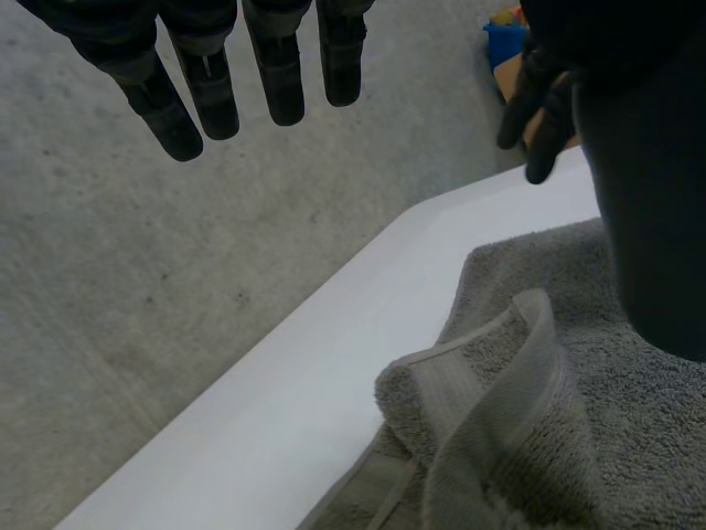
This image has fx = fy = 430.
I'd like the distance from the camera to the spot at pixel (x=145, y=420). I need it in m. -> The depth is 0.573 metres.
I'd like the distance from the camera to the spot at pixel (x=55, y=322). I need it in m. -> The depth is 0.529 metres.
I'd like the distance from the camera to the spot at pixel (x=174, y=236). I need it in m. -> The depth is 0.634 metres.
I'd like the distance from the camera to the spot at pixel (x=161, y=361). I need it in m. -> The depth is 0.598 metres.
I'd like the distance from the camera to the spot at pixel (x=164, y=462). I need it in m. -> The depth is 0.485 metres.
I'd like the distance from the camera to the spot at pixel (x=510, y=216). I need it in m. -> The depth is 0.540 metres.
